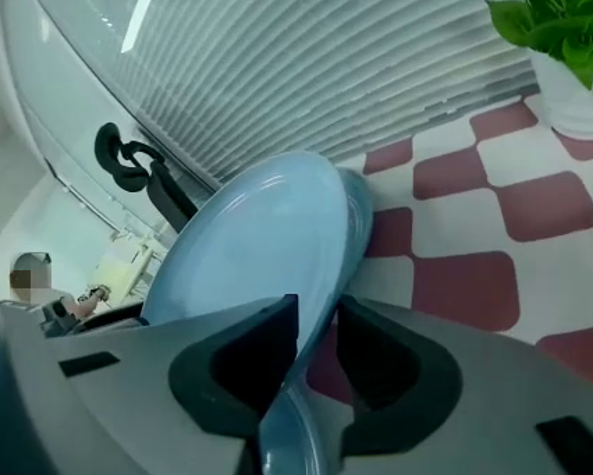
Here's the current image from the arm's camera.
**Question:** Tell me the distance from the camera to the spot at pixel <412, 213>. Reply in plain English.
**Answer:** About 8.5 in from the camera.

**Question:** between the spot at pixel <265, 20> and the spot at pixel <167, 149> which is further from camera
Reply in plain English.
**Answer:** The spot at pixel <167, 149> sits farther back.

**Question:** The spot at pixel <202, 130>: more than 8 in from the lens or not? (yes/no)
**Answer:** Yes.

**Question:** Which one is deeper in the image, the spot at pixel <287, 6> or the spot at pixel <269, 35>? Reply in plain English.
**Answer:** The spot at pixel <269, 35> sits farther back.

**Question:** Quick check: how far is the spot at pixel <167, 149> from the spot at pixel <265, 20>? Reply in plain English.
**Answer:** Looks like 19.0 in.

